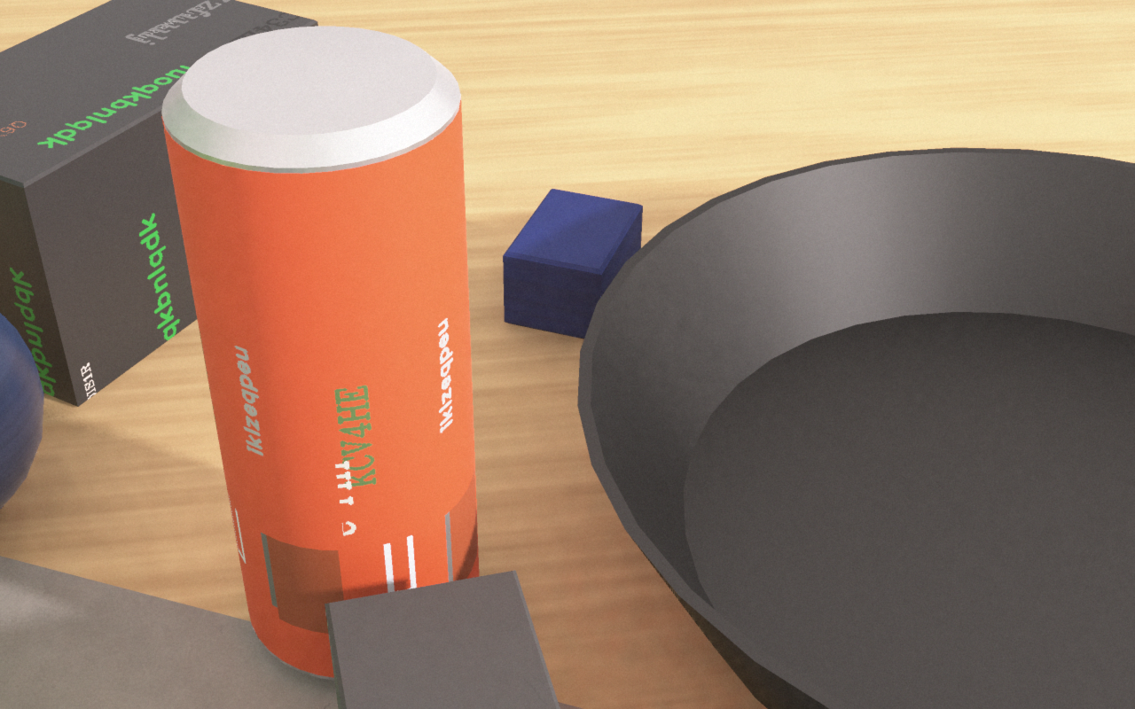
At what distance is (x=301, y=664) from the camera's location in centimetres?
30.8

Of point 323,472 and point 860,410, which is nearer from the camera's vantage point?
point 323,472

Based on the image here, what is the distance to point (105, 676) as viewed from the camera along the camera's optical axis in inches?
12.34

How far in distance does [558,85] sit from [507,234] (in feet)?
0.376

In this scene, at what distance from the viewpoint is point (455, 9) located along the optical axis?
24.44 inches

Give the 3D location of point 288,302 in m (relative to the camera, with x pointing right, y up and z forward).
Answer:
(-0.049, 0.009, 0.249)

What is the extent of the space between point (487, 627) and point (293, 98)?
10.3 cm

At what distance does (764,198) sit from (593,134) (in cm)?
13.6

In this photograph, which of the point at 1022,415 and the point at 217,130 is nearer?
the point at 217,130

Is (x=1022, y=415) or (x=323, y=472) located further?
(x=1022, y=415)

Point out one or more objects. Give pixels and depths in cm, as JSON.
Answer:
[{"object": "block", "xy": [567, 260], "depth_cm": 40.8}]

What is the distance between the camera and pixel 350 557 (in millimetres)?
286

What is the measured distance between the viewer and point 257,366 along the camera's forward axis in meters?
0.260

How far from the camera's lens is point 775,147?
519 mm

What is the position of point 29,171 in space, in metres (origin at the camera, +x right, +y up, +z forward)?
(-0.135, 0.046, 0.355)

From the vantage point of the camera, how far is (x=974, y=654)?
31.6 centimetres

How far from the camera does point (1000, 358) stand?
407 millimetres

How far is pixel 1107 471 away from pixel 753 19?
12.22 inches
